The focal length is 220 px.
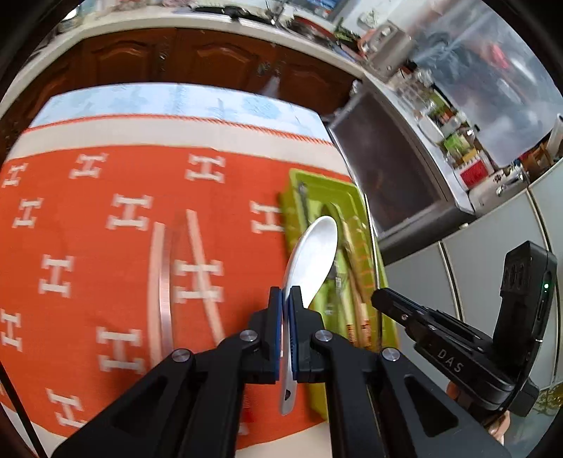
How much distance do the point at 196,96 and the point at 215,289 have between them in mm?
362

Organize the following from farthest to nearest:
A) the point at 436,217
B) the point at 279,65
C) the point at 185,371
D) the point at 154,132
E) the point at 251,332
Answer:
1. the point at 279,65
2. the point at 436,217
3. the point at 154,132
4. the point at 251,332
5. the point at 185,371

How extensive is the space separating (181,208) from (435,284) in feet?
2.213

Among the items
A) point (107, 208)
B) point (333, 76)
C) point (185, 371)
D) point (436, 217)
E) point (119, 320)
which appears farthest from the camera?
point (333, 76)

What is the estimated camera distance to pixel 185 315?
0.621 feet

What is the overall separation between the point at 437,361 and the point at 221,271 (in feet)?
0.690

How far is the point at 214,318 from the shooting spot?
0.655 ft

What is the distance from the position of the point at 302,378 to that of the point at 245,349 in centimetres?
2.3

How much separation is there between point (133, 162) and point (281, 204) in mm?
213

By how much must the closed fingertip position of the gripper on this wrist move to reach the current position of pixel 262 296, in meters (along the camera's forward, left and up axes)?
(0.100, 0.020, -0.028)

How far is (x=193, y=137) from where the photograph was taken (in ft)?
0.916

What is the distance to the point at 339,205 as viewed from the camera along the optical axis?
340mm

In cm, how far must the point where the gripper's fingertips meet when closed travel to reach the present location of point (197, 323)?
11.2

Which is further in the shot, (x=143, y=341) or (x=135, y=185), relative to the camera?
(x=135, y=185)

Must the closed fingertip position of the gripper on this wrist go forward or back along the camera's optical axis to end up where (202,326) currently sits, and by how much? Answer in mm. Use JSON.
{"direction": "forward", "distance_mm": 61}

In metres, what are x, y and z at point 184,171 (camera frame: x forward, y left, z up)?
(0.251, 0.125, 0.087)

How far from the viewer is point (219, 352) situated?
0.220 feet

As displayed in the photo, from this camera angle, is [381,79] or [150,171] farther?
[381,79]

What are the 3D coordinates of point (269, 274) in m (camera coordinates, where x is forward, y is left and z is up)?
(0.246, 0.013, -0.040)

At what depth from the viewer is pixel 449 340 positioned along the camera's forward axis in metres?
0.086

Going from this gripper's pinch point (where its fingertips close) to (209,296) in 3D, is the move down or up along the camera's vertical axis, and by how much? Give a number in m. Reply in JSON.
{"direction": "down", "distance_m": 0.023}

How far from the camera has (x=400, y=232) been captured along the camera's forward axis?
630 millimetres

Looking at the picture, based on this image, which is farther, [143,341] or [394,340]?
[394,340]

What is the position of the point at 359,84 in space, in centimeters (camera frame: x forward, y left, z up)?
(69.4, -33.2, 65.1)

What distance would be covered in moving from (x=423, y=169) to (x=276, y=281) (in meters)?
0.593

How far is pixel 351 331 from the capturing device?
0.831 ft

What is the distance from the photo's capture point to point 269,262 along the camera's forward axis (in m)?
0.252
